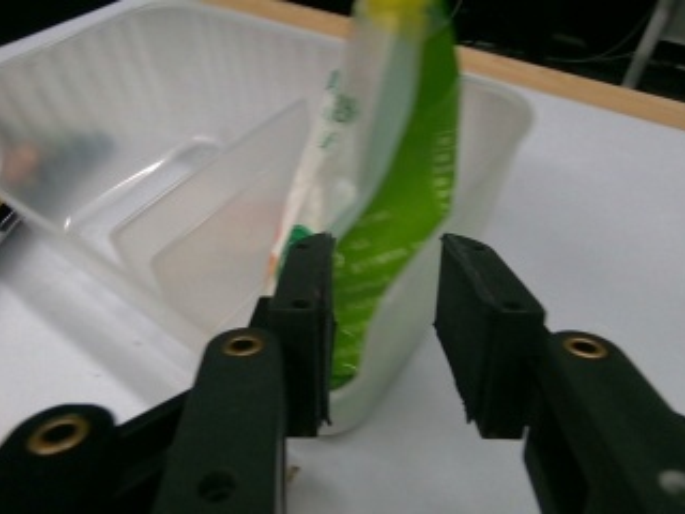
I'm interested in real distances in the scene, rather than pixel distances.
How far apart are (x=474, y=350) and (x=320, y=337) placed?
0.088 feet

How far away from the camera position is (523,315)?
7.3 centimetres

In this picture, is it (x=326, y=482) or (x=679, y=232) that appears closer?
(x=326, y=482)

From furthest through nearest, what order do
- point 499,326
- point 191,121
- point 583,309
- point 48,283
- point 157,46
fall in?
point 191,121 > point 157,46 > point 48,283 > point 583,309 > point 499,326

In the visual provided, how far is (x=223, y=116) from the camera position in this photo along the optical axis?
0.31 meters

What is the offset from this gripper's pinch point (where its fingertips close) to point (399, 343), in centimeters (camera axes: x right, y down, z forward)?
(1.2, 2.7, 6.6)

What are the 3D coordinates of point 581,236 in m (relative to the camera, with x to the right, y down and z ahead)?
(0.133, -0.011, 0.257)

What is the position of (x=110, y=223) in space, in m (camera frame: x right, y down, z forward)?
(-0.139, -0.020, 0.279)

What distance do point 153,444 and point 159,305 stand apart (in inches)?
5.05

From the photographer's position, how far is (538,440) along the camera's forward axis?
7.1 centimetres

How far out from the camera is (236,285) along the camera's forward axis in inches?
8.92

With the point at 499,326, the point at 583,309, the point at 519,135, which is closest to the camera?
the point at 499,326

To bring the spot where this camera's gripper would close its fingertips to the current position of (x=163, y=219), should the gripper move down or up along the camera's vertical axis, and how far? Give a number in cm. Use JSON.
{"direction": "up", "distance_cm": 2.2}

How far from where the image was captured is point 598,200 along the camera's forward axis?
0.906 ft

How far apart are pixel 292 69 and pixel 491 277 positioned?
8.03 inches

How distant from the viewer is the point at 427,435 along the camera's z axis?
187 millimetres

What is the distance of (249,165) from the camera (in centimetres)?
22.4

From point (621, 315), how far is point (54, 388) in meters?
0.27

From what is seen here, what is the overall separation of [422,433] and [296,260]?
0.408ft

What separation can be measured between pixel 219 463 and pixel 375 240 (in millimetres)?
124

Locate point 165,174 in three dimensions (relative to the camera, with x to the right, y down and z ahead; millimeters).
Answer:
(-117, -55, 309)

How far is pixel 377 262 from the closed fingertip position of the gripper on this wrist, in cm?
5.7

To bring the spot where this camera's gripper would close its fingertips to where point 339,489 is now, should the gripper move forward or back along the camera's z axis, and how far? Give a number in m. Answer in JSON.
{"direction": "forward", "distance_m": 0.063}

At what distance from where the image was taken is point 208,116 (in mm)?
315

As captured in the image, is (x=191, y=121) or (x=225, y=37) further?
(x=191, y=121)

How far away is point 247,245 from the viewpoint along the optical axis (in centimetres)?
22.0
